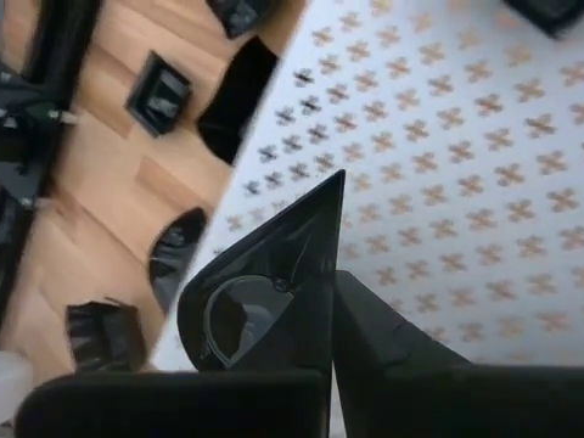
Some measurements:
**Question:** I need to know which is nearer the camera, the point at x=229, y=22 or the white board at x=490, y=183.
**Answer:** the white board at x=490, y=183

**Question:** How far is the teardrop plate at x=260, y=305 from me, looking through this camera?
**Answer:** about 11.8 cm

**Question:** How much farther from the viewer is the point at x=90, y=161 than the point at x=576, y=79?
**Answer:** about 31.2 cm

**Question:** Tell me the distance from the viewpoint to the point at x=20, y=224.
**Answer:** about 46.3 cm

**Question:** Of the two, the point at x=194, y=56 and the point at x=473, y=236, which is closest to the camera?
**Answer:** the point at x=473, y=236

